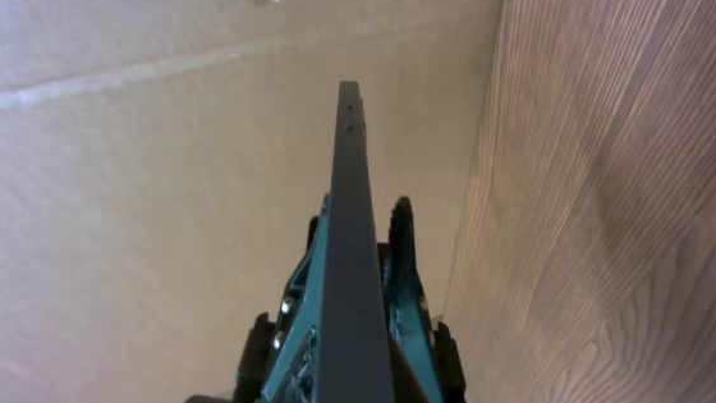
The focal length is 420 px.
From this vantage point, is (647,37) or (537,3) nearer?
(647,37)

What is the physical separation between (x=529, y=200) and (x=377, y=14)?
0.858 ft

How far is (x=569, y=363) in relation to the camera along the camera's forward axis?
19.66 inches

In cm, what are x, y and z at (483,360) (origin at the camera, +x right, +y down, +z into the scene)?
(23.5, 29.5, 76.8)

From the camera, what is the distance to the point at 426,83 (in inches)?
17.69

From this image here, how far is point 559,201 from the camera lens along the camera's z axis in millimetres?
421

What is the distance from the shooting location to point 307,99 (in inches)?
16.32

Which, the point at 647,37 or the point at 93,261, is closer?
the point at 647,37

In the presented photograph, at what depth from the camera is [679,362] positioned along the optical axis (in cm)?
34.2

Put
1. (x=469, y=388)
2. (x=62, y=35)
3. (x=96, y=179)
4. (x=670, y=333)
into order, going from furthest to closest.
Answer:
(x=469, y=388) → (x=96, y=179) → (x=670, y=333) → (x=62, y=35)

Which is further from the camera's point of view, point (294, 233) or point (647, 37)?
point (294, 233)

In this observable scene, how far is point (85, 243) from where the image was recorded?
45.4 centimetres

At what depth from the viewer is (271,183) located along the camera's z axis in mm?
476

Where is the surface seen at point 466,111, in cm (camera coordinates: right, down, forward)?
(13.0, -10.8, 49.6)

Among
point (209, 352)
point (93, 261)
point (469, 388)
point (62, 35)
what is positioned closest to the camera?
point (62, 35)

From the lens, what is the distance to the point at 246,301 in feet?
2.024

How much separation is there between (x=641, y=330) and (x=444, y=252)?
0.353 meters

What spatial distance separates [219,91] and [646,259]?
0.398 metres

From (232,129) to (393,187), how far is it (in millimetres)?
225

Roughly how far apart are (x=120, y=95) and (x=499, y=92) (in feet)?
1.233

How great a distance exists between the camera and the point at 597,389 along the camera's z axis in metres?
0.460

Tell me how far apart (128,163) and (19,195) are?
0.336ft

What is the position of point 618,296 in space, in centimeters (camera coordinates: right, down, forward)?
(24.5, 8.9, 38.5)
